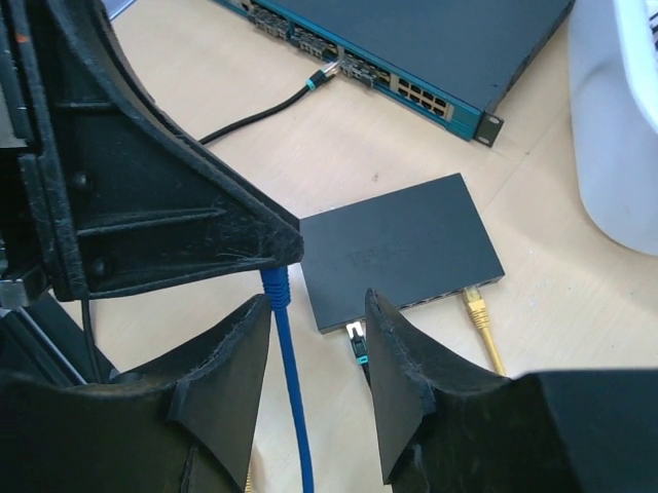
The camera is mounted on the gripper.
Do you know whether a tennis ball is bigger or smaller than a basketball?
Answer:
A tennis ball is smaller than a basketball.
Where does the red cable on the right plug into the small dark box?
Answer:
That cable is yellow, not red.
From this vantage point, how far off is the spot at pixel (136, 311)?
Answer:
About 0.370 m.
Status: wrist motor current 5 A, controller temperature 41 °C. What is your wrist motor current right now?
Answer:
My wrist motor current is 5 A.
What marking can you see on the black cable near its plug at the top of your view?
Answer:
It has a teal band around it near the plug.
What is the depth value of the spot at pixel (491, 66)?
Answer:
It's 0.370 m away.
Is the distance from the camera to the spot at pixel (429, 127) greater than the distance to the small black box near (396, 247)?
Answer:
yes
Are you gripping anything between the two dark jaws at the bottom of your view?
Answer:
No, the jaws look open, with a blue cable running between them but not clamped.
